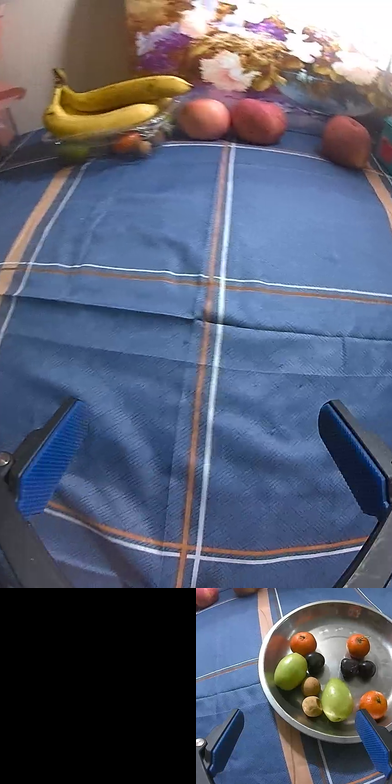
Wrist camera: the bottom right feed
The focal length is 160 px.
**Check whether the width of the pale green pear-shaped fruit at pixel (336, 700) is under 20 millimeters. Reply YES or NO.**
NO.

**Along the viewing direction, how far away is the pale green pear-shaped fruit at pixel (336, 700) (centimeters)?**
16 centimeters from the camera.

